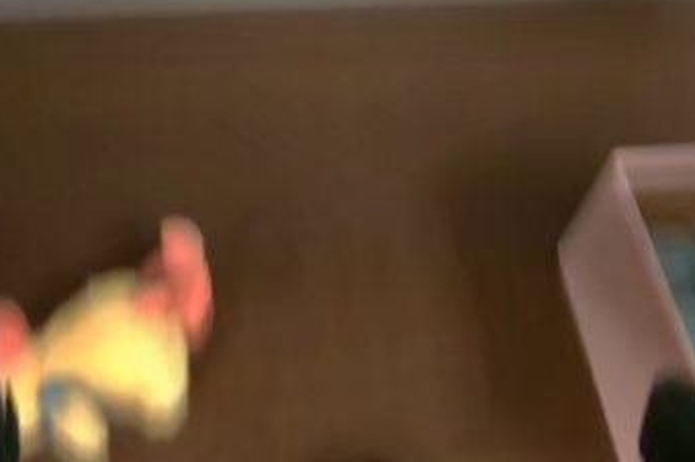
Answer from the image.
(1) How much lateral travel brings the tool tip in line with the plush animal? Answer in a sentence.
Solution: Laterally, the plush animal lies away from the gripper tips by 12.7 centimetres left.
